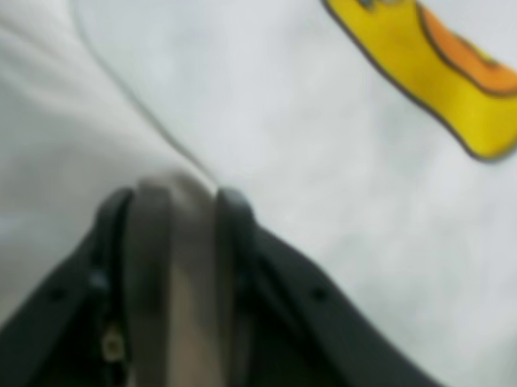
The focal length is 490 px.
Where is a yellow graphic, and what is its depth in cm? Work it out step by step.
Location: (478, 96)
Endpoints: (397, 86), (449, 30)
Size in the image = √((449 - 397)² + (86 - 30)²) = 76 px
True size ≈ 2.4 cm
Distance from the camera = focal length × true size / size in the image = 490 × 2.4 / 76 = 15.5 cm
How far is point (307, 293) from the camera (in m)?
0.083
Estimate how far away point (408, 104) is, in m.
0.150
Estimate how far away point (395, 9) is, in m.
0.152
